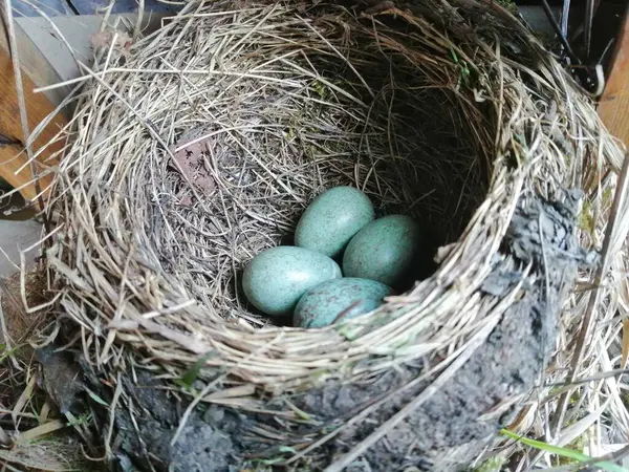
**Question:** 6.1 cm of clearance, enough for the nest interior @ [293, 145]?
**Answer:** No.

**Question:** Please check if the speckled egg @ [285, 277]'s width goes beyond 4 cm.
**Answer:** No.

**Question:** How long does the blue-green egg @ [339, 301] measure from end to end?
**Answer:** 2.7 cm.

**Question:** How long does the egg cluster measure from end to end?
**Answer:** 5.2 cm.

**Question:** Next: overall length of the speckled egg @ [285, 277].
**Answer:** 2.7 cm.

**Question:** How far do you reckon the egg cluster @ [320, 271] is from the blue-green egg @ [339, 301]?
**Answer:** 2.5 cm.

